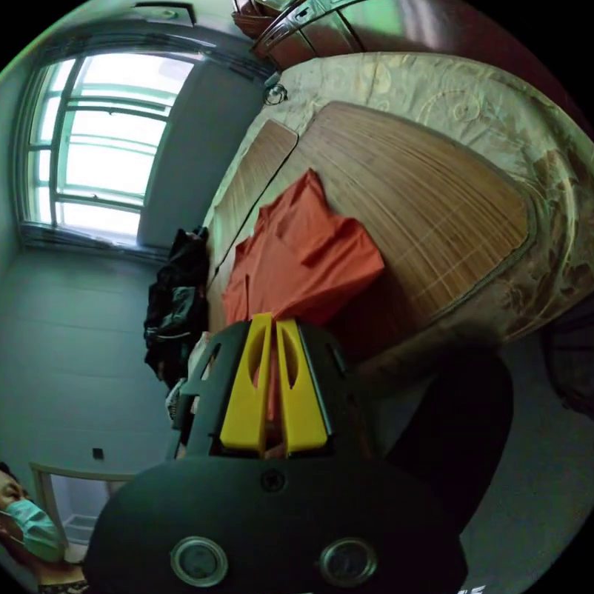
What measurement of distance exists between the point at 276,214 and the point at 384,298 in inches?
22.43

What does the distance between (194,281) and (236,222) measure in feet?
2.01

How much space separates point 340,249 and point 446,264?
0.811ft

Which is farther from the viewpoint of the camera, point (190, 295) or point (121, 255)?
point (121, 255)

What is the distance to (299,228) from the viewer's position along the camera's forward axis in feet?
2.11

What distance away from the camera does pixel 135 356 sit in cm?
219.5

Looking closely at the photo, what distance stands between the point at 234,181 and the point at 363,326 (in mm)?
1541

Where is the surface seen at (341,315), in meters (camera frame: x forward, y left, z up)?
(0.471, -0.104, -0.042)

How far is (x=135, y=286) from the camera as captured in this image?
8.977 feet

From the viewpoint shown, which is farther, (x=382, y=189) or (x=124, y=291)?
(x=124, y=291)

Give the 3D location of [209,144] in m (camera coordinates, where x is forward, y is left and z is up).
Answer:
(2.028, 0.989, 1.890)

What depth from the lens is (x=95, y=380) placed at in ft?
5.48

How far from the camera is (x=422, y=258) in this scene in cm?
34.6

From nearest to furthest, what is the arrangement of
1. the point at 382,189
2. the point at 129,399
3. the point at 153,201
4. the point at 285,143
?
1. the point at 382,189
2. the point at 285,143
3. the point at 129,399
4. the point at 153,201

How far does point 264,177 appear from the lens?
1.02 meters

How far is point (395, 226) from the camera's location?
0.40m

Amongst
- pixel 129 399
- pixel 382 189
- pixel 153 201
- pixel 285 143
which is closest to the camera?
pixel 382 189

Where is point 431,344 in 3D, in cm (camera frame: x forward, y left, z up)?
(31.6, -23.7, -7.6)

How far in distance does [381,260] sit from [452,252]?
13.9 cm

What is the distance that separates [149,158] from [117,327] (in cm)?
245.0

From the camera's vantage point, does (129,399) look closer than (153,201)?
Yes

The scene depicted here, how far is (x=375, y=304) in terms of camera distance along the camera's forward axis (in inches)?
16.14

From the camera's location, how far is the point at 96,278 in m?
2.32
